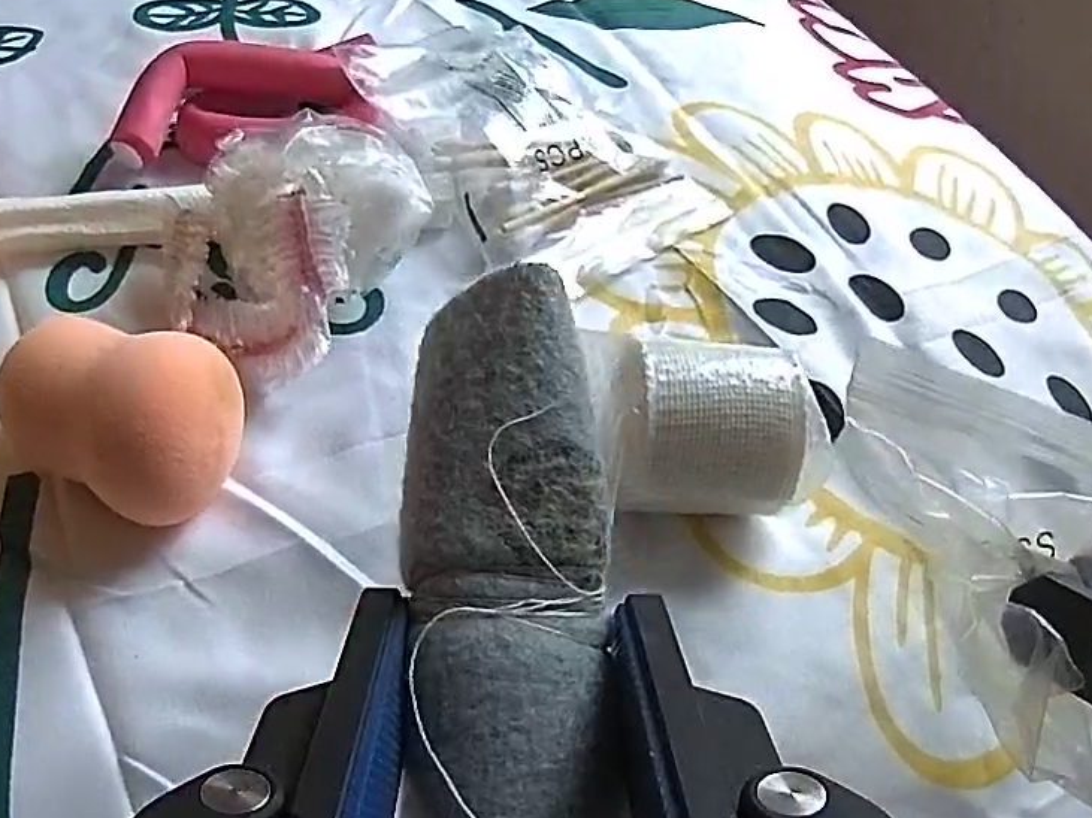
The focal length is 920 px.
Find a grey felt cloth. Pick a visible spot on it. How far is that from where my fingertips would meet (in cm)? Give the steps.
Where the fingertips would meet: at (504, 617), depth ≈ 13.1 cm
Grey felt cloth: at (507, 688), depth ≈ 10.5 cm
Ahead = object depth - fingertip depth = 10.5 - 13.1 = -2.6 cm
Right of the fingertips ≈ 0.0 cm
Down from the fingertips ≈ 0.2 cm
Straight-line distance = √(ahead² + right² + down²) = √((-2.6)² + 0.0² + 0.2²) = 2.6 cm
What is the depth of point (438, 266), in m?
0.24
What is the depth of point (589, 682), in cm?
10.7
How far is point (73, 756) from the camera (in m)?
0.14
